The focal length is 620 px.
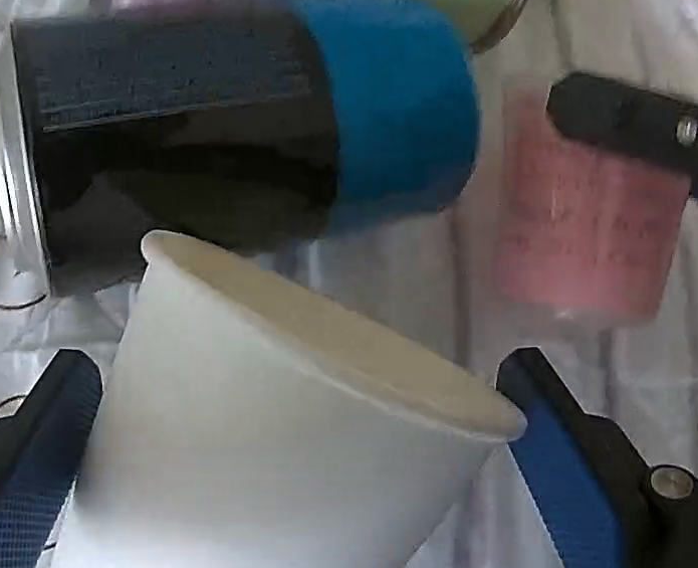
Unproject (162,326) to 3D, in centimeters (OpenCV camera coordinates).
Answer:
(-2.4, 0.6, 7.8)

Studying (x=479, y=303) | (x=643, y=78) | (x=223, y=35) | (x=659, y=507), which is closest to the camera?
(x=659, y=507)

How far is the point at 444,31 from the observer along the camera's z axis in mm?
143

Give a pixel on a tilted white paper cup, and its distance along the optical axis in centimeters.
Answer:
(247, 526), 7.6 centimeters

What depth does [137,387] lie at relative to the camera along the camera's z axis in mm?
82

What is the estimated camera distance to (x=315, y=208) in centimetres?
13.3

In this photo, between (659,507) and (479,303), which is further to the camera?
(479,303)

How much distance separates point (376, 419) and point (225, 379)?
0.02m

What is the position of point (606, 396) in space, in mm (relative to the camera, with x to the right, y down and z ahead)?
(96, 44, 216)

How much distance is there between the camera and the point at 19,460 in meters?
0.07

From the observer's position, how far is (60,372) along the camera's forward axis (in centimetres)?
9.5

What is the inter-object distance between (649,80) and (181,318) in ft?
0.95

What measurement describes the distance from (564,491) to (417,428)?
32 mm

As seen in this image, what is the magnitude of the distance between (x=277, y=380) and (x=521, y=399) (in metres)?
0.05

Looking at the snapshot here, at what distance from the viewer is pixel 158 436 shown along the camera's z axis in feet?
0.26

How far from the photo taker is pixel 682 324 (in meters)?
0.24

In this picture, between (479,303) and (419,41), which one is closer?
(419,41)

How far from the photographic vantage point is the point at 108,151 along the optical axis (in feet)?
0.34
